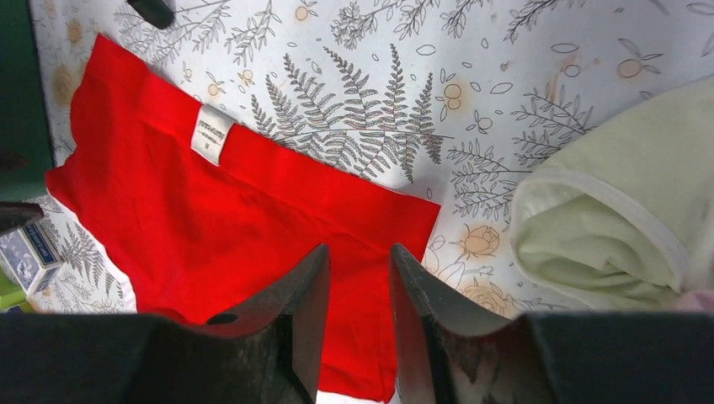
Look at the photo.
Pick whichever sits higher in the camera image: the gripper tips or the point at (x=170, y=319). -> the gripper tips
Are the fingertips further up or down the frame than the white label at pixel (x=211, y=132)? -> down
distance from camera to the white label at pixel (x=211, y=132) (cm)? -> around 26.5cm
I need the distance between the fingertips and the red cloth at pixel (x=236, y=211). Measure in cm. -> around 15.0cm
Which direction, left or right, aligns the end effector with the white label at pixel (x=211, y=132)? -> left
